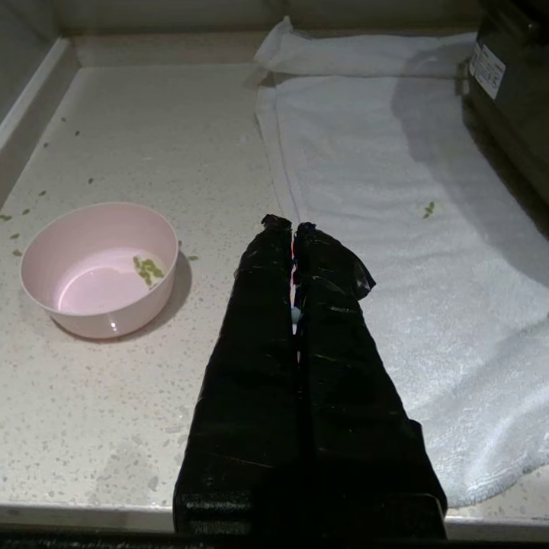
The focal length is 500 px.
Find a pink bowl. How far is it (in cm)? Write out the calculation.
Pixel: (85, 284)
Opposite edges: (54, 319), (156, 213)
Size in pixels = sqrt((156 - 54)**2 + (319 - 213)**2) = 147 px
Physical size ~ 11.6 cm
Distance from the camera = focal length * physical size / size in pixels = 500 * 11.6 / 147 = 39.5 cm
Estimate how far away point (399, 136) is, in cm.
52.8
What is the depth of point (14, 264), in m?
0.432
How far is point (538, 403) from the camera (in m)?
0.315
